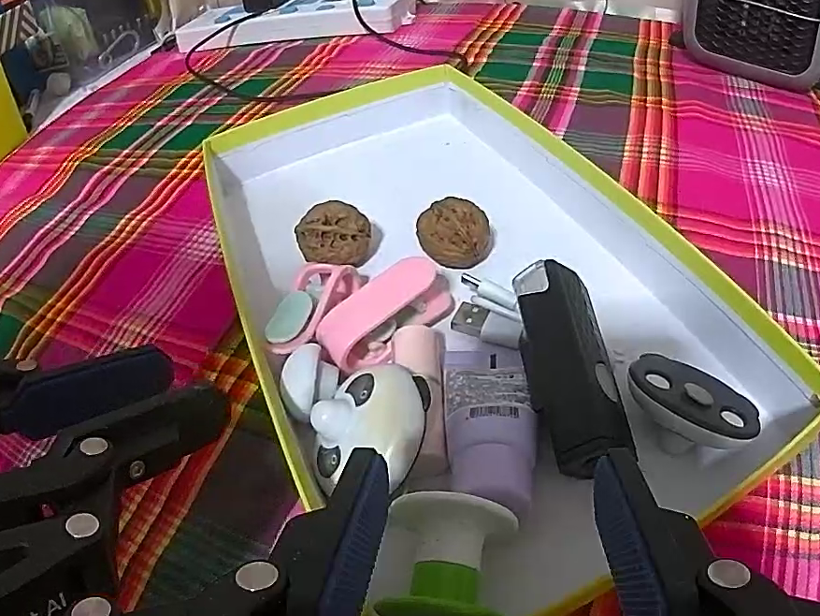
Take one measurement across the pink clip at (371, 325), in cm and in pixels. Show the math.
Physical size ~ 4.7 cm
Opposite edges: (328, 356), (440, 276)
Size in the image = sqrt((440 - 328)**2 + (356 - 276)**2) = 138 px
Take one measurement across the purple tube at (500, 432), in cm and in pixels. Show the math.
Physical size ~ 2.6 cm
Opposite edges: (446, 434), (536, 432)
Size in the image = sqrt((536 - 446)**2 + (434 - 432)**2) = 90 px
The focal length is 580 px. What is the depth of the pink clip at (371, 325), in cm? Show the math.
Distance from the camera = focal length * physical size / size in the image = 580 * 4.7 / 138 = 19.8 cm
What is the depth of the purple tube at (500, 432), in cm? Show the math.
Distance from the camera = focal length * physical size / size in the image = 580 * 2.6 / 90 = 16.8 cm
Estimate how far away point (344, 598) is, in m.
0.080
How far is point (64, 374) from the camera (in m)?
0.130
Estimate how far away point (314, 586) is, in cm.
7.5
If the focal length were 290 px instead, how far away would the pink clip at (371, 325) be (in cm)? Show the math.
Distance from the camera = focal length * physical size / size in the image = 290 * 4.7 / 138 = 9.9 cm
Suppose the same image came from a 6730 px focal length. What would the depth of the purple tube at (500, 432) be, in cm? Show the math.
Distance from the camera = focal length * physical size / size in the image = 6730 * 2.6 / 90 = 194.4 cm
